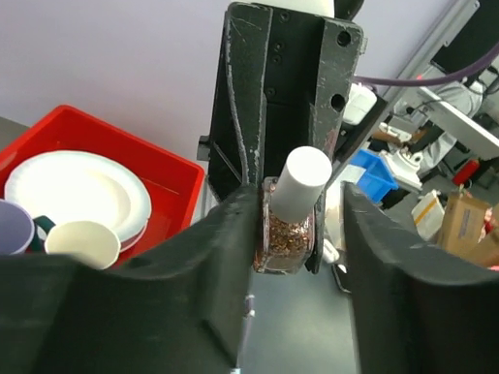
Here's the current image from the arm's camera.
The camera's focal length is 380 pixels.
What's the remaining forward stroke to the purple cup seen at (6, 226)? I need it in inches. 4.7 inches
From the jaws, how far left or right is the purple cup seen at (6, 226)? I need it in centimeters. left by 33.6 centimeters
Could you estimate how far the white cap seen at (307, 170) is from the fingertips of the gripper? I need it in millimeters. 25 millimeters
